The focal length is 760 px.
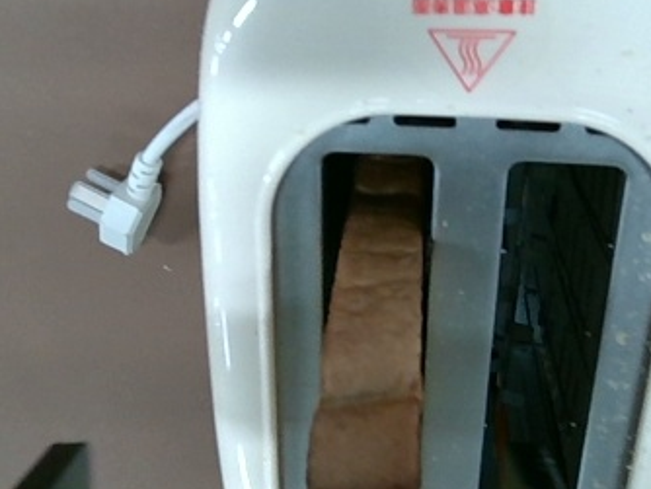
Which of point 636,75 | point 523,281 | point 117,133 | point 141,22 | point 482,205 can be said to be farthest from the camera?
point 117,133

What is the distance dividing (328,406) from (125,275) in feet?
0.867

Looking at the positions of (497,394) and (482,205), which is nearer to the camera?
(482,205)

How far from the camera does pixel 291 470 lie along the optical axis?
0.206 meters

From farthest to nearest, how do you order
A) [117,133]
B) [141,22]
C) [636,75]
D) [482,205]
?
1. [117,133]
2. [141,22]
3. [482,205]
4. [636,75]

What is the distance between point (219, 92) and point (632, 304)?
0.105 m

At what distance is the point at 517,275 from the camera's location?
0.620 ft

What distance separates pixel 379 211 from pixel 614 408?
75 millimetres

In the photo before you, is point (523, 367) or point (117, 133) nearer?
point (523, 367)

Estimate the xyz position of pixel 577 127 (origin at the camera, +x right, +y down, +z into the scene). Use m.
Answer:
(0.053, -0.025, 0.156)

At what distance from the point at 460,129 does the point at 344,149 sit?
26mm

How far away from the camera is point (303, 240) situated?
177 millimetres

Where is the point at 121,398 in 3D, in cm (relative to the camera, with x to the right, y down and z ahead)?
(-10.9, 8.2, 41.6)

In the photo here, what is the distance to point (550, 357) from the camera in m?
0.198

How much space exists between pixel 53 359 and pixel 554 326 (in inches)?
11.82

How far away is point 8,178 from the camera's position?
36.5 centimetres

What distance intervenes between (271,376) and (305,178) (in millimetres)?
53

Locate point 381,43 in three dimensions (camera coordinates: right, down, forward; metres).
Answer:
(0.011, -0.041, 0.149)

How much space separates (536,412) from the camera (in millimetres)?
206

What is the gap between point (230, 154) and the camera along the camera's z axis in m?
0.166

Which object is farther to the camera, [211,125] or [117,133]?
[117,133]

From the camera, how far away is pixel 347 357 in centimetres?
14.4

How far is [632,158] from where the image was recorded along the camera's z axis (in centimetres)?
15.8
